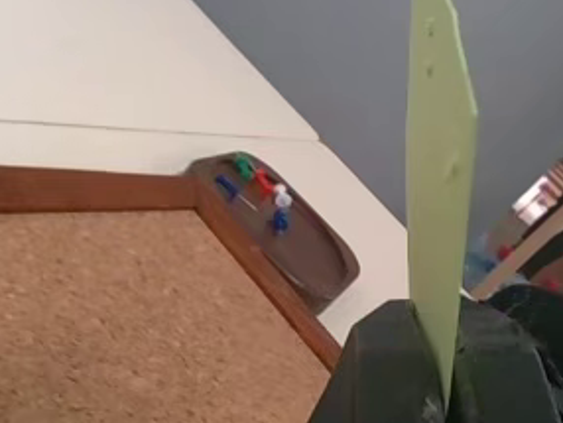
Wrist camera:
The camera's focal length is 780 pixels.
| point column 34, row 158 camera depth | 292 mm |
| point column 174, row 256 distance from point column 50, row 408 | 98 mm |
| lens-to-point column 317, row 309 distance | 349 mm |
| depth to point column 378, row 374 | 69 mm |
| point column 50, row 408 distance to camera | 182 mm |
| point column 483, row 400 depth (from camera) | 65 mm |
